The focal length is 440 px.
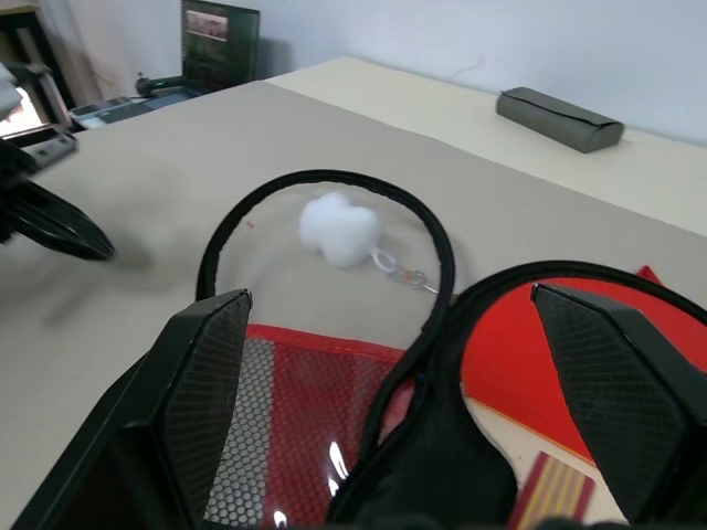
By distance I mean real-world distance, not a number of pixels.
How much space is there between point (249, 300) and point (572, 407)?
7.6 cm

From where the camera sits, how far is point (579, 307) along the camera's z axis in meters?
0.086

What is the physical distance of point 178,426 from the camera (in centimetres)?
6.4

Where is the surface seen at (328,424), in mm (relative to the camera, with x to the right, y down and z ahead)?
(-9, 78, 212)

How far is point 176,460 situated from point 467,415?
0.588ft

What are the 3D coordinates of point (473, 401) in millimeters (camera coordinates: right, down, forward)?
(64, 69, 219)

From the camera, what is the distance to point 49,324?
0.904ft

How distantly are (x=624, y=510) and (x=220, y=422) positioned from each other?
7.1 centimetres

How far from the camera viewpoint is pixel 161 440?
2.36 inches

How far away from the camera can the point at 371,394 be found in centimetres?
22.4

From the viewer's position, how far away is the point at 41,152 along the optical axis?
269 mm

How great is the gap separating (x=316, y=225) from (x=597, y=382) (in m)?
0.259

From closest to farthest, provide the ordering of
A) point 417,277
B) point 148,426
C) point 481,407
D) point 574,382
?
point 148,426 < point 574,382 < point 481,407 < point 417,277

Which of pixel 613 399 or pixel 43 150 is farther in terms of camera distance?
pixel 43 150

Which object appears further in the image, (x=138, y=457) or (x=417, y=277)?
(x=417, y=277)

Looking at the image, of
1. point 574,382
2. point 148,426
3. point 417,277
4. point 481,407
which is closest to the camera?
point 148,426

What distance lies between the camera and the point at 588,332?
0.271 feet

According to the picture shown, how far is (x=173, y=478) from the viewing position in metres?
0.063

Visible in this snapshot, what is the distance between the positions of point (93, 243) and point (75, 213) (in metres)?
0.022

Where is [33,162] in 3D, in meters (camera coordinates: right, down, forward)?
(-0.187, -0.061, 0.257)

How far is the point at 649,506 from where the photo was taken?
66 millimetres

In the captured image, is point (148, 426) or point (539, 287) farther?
point (539, 287)
